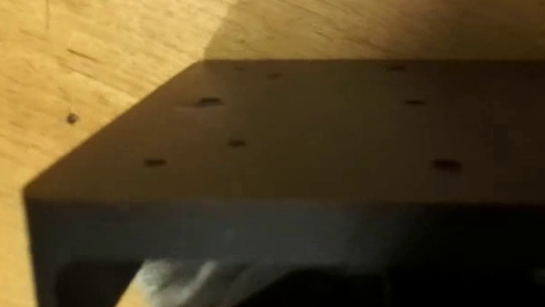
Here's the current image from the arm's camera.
Q1. camera distance: the spot at <472, 5> less than the spot at <419, 238>?
[a] Yes
[b] No
A1. b

Q2. camera distance: the spot at <377, 202> less than the spot at <129, 76>?
[a] Yes
[b] No
A2. a

Q3. Range to the spot at <521, 13>?
[a] 45.7 cm
[b] 21.6 cm
A3. b

Q4. Can you tell how far the spot at <257, 36> is from the camera?
[a] 117.7 cm
[b] 39.6 cm
[c] 68.3 cm
[d] 23.0 cm
A4. d

Q5. how far away is the spot at <521, 13> from the spot at <268, 13>
[a] 8.4 cm
[b] 17.4 cm
A5. a

Q6. For the log: distance between the spot at <472, 5> and the spot at <257, 36>?
[a] 7.2 cm
[b] 12.1 cm
A6. a

